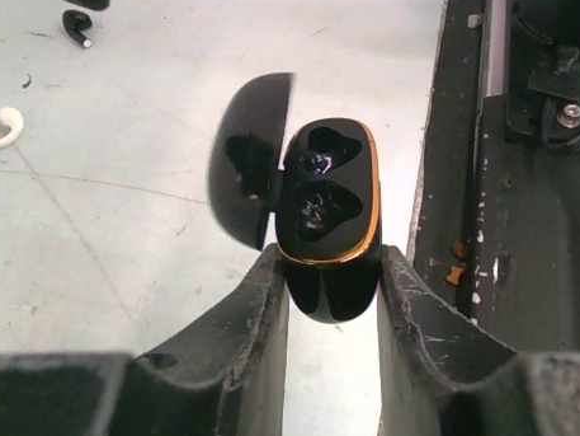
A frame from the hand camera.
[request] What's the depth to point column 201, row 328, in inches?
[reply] 3.7 in
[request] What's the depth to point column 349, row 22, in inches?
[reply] 14.4 in
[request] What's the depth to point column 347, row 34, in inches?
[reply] 14.1 in
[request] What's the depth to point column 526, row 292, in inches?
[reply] 9.7 in
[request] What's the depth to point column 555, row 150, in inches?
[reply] 11.1 in
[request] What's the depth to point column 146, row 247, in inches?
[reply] 11.2 in
